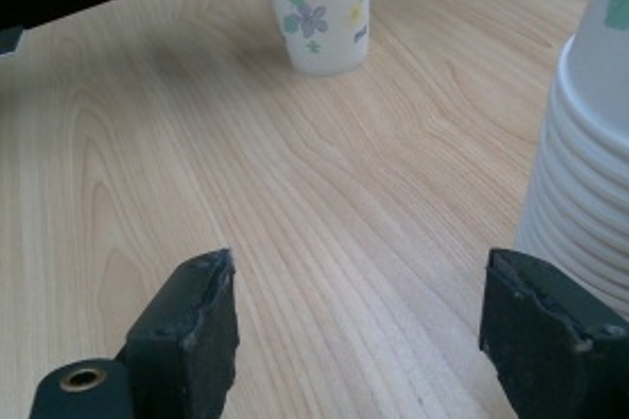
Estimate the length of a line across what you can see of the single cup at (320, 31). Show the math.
True size ≈ 5.4 cm
Endpoints: (281, 31), (367, 31)
Apparent size = 367 − 281 = 86 px
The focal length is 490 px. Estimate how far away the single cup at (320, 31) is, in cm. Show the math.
Distance = focal length × true size / apparent size = 490 × 5.4 / 86 = 30.8 cm
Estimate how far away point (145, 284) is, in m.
0.23
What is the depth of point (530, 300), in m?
0.08
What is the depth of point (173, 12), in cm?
41.7
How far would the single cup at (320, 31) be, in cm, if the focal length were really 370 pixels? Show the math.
Distance = focal length × true size / apparent size = 370 × 5.4 / 86 = 23.2 cm
